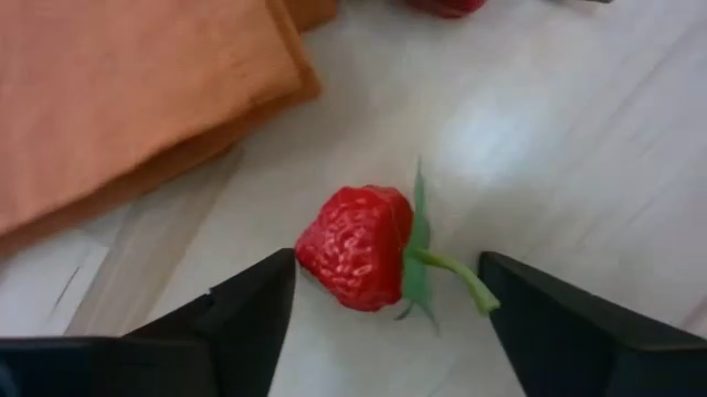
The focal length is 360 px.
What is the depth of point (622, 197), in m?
0.103
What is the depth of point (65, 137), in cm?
9.5
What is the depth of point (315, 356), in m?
0.119
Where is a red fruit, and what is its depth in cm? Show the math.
Position in the image: (349, 246)
Endpoints: (343, 303), (360, 187)
Span in pixels = √((360 − 343)² + (303 − 187)²) = 117 px
Real span ≈ 3.1 cm
Depth = focal length × real span / span in pixels = 360 × 3.1 / 117 = 9.5 cm
